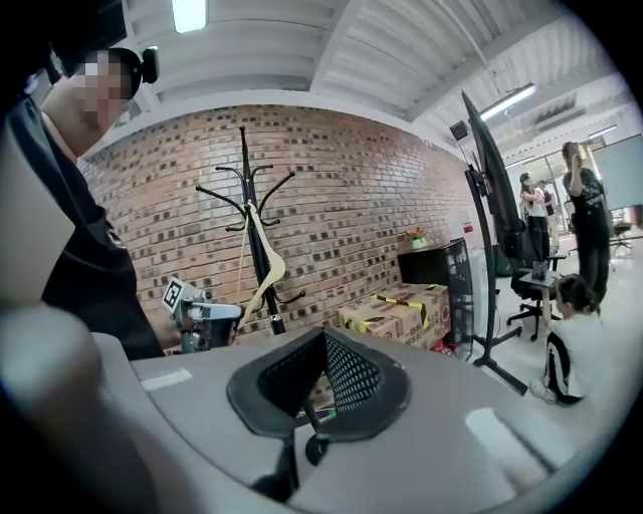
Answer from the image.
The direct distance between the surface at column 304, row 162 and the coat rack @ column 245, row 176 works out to 539 millimeters.
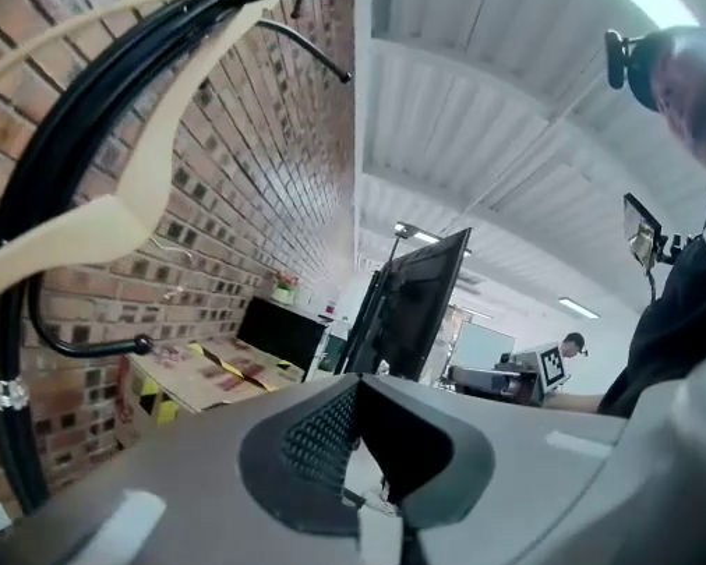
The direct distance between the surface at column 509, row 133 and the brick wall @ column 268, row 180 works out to 1921 millimeters.
